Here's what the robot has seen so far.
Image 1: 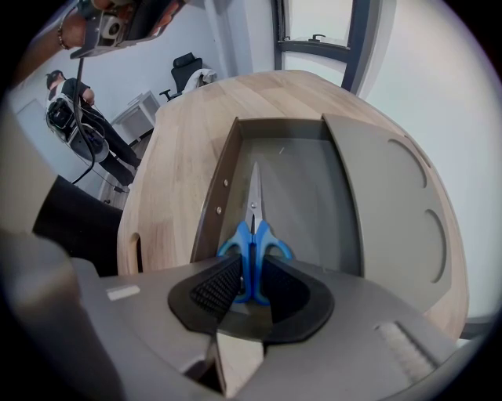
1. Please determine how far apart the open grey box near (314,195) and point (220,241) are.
Looks like 120 millimeters.
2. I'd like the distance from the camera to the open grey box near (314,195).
Roughly 127 millimeters.
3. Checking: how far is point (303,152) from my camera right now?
Approximately 153 millimeters.
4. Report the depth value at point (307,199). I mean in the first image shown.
Approximately 126 millimeters.
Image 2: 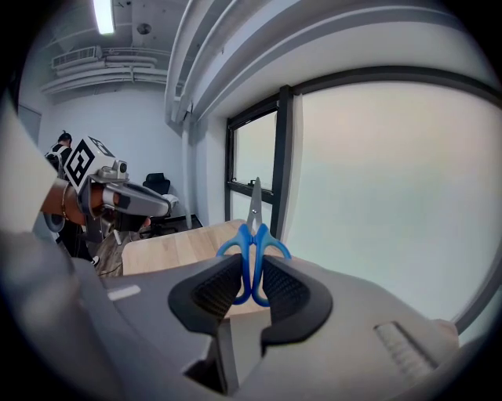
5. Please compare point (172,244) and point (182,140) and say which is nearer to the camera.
Point (172,244) sits closer.
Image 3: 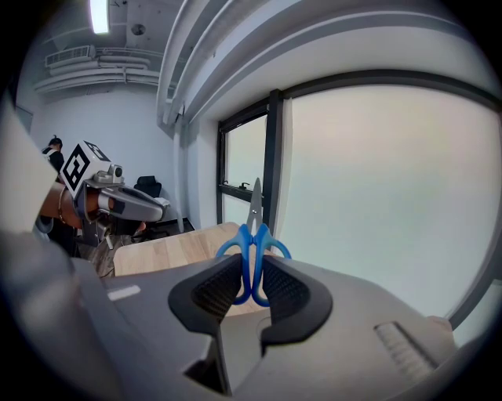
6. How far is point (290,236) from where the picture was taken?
Maybe 906 millimeters.
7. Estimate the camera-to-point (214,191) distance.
Roughly 1581 millimeters.
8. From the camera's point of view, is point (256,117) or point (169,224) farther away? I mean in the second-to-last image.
I think point (169,224).
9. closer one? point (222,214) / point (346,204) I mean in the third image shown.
Point (346,204) is closest.
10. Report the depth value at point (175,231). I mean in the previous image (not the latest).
Roughly 1861 millimeters from the viewpoint.
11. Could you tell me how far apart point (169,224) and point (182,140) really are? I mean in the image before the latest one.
Straight line: 1603 millimeters.
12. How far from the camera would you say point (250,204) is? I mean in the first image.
That's 128 millimeters.
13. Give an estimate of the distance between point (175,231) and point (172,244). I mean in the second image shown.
Somewhere around 1665 millimeters.
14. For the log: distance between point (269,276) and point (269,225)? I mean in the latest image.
About 870 millimeters apart.
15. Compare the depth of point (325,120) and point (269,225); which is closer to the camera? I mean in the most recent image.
Closer: point (325,120)
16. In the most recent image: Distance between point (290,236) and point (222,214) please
Estimated: 1086 millimeters.
